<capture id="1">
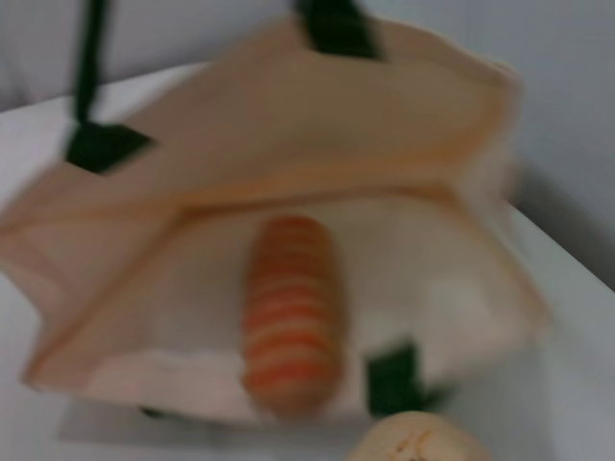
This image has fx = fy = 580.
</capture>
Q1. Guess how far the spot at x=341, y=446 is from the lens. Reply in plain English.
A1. In camera coordinates, the spot at x=341, y=446 has a depth of 34.5 centimetres.

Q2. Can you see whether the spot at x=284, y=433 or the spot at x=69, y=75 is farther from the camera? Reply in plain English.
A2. When the spot at x=284, y=433 and the spot at x=69, y=75 are compared by camera distance, the farther is the spot at x=69, y=75.

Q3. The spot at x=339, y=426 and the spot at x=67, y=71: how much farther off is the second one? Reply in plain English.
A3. The spot at x=67, y=71 sits deeper in the scene than the spot at x=339, y=426, by 36.3 centimetres.

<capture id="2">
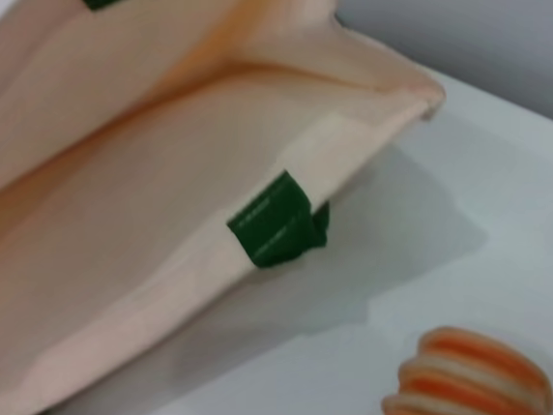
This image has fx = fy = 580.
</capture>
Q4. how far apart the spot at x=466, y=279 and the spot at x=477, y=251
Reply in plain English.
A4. A straight line from the spot at x=466, y=279 to the spot at x=477, y=251 would be 1.7 centimetres long.

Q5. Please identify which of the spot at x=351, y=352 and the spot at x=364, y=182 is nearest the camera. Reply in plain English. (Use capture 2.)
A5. Comparing the spot at x=351, y=352 with the spot at x=364, y=182, the nearer to the camera is the spot at x=351, y=352.

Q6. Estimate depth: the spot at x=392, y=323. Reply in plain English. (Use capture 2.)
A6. The spot at x=392, y=323 sits 28.8 centimetres from the camera.

